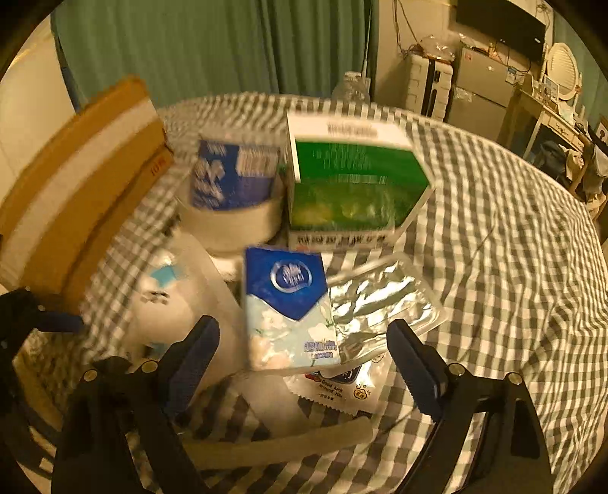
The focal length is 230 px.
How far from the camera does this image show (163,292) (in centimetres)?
12.3

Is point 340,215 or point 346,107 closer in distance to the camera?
point 340,215

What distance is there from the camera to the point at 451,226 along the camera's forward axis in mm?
185

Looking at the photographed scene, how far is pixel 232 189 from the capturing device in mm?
133

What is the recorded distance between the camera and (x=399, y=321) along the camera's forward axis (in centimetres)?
9.6

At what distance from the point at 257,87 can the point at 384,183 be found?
2005 mm

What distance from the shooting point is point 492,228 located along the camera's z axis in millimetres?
181

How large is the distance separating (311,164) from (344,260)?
8.6 centimetres

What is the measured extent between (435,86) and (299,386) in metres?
1.544

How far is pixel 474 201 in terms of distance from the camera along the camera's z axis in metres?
0.198

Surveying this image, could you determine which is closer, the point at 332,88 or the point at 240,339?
the point at 240,339

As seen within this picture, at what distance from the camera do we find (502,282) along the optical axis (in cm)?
14.9

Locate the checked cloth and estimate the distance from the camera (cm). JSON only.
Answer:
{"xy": [494, 227], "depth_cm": 18.2}

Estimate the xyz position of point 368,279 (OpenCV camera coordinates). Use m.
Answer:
(0.047, 0.018, 0.167)

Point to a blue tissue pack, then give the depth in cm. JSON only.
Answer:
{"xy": [289, 308], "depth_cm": 12.2}

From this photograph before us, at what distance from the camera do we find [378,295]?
15.6 centimetres

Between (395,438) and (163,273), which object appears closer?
(395,438)

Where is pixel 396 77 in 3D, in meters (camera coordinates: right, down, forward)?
(0.687, -1.328, 1.274)

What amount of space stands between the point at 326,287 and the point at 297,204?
0.167 ft
